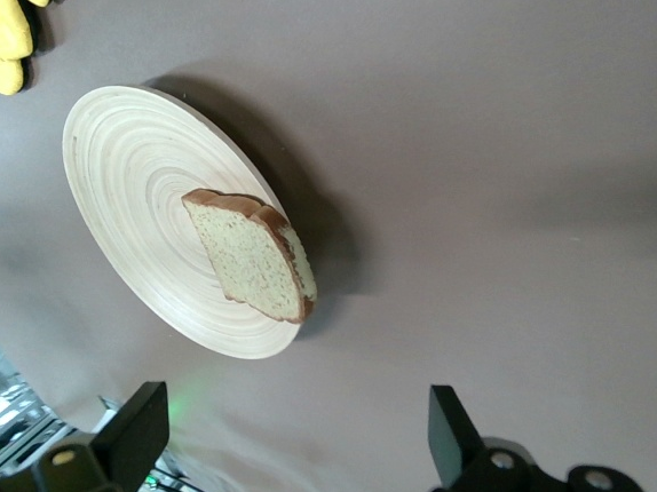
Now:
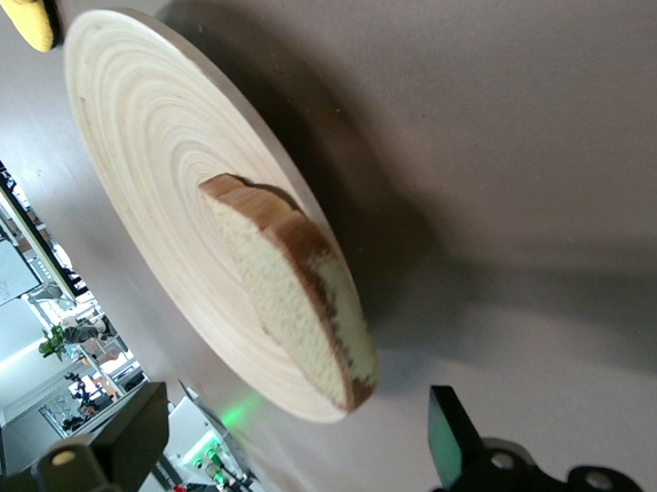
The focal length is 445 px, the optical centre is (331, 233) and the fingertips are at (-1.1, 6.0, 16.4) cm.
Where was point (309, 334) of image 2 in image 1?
[275, 276]
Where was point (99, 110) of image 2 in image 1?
[87, 146]
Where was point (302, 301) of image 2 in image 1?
[275, 253]
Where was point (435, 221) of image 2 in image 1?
[342, 209]
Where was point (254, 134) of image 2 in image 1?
[237, 160]
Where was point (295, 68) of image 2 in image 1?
[254, 123]
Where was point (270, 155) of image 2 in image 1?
[248, 172]
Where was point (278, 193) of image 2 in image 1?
[250, 197]
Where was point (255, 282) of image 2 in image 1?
[229, 257]
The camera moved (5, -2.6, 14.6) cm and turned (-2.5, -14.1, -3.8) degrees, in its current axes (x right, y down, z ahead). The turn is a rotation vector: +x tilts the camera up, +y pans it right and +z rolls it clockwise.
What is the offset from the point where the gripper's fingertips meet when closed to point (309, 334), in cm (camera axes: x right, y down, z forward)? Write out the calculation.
Match in image 1: (275, 276)
Lens distortion: small
With the camera's turn undone = (275, 276) rotated by (2.5, 14.1, 3.8) degrees = (383, 256)
Parallax in y = 256 - 334 = -78 px
Pixels from centre = 256 - 233 = 23 px
Depth = (focal length * move down - pixels from centre * move ahead) / parallax = (445 * (-2.6) - 23 * 14.6) / (-78) = (-1157 - 335.8) / (-78) = -1492.8 / (-78) = 19.1 cm
Right of the camera = (x - centre x) * depth / focal length = (309 - 331) * 19.1 / 445 = -0.9 cm
Down from the camera = (y - centre y) * depth / focal length = (334 - 233) * 19.1 / 445 = 4.3 cm
Offset = (right, down, depth) - fingertips = (-0.9, 4.3, 19.1) - (-1.1, 6.0, 16.4) = (0.2, -1.7, 2.7) cm
Would closing now pinch that exact spot? no
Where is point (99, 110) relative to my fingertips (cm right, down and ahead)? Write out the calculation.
Match in image 1: (87, 146)
Lens distortion: small
With the camera's turn undone = (87, 146) rotated by (2.5, 14.1, 3.8) degrees = (219, 123)
Parallax in x = 219 - 99 = 120 px
Pixels from centre = 219 - 331 = -112 px
Depth = (focal length * move right - pixels from centre * move ahead) / parallax = (445 * 5 - (-112) * 14.6) / 120 = (2225 - (-1635.2)) / 120 = 3860.2 / 120 = 32.2 cm
Right of the camera: about -17.0 cm
Down from the camera: about -9.0 cm
Offset = (right, down, depth) - fingertips = (-17.0, -9.0, 32.2) - (-1.1, 6.0, 16.4) = (-15.9, -15.0, 15.8) cm
Would closing now pinch that exact spot? no
